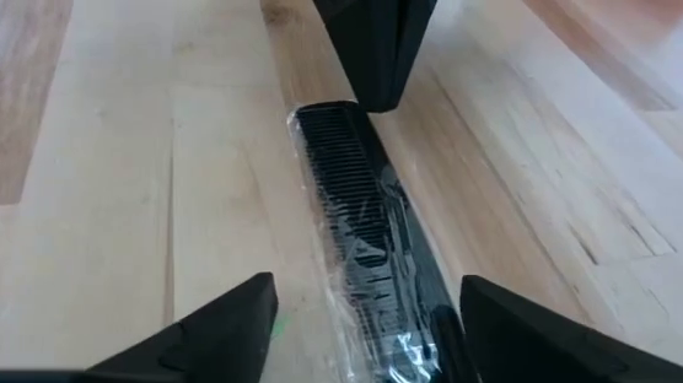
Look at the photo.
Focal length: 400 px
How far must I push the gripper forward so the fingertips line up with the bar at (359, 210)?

35 mm along the approach axis.

